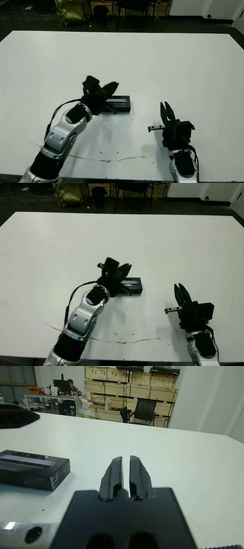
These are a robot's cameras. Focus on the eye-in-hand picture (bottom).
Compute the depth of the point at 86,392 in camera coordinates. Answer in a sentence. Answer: The range from the camera to the point at 86,392 is 2.73m.
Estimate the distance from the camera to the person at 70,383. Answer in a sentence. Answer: Looking through the camera, the person at 70,383 is about 3.15m away.
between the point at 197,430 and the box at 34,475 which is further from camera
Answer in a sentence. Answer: Of the point at 197,430 and the box at 34,475, the more distant from the viewpoint is the point at 197,430.
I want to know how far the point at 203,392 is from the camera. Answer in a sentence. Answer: The point at 203,392 appears at a camera distance of 2.15m.
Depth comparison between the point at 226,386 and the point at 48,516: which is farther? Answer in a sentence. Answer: In this photo, of the point at 226,386 and the point at 48,516, the more distant one is the point at 226,386.
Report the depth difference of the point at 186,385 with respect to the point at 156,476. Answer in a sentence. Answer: The extra depth of the point at 186,385 over the point at 156,476 is 1.97m.
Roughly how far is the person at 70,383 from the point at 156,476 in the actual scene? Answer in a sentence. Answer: Measured in 3D, the distance from the person at 70,383 to the point at 156,476 is 4.05m.
